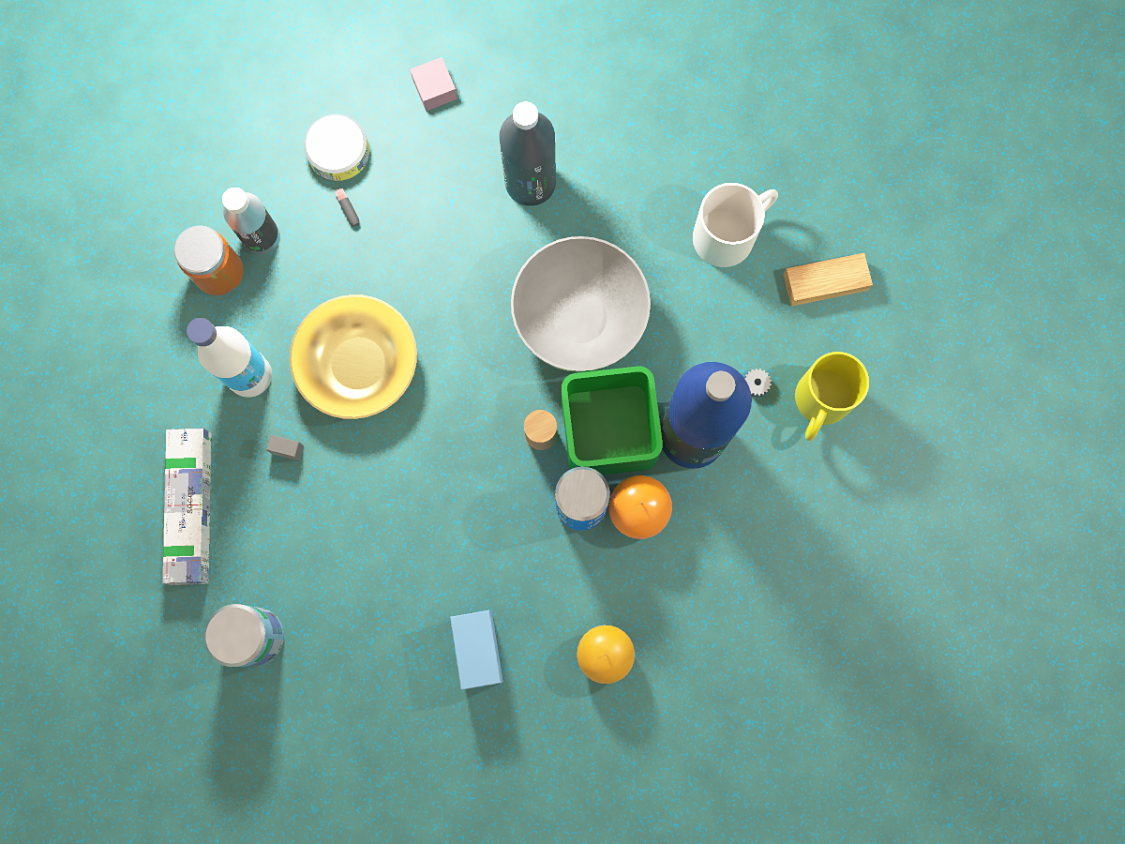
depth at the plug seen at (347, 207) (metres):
1.70
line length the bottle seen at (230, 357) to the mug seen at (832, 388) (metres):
0.77
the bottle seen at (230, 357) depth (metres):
1.51
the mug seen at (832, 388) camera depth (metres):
1.66
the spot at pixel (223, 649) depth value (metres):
1.50
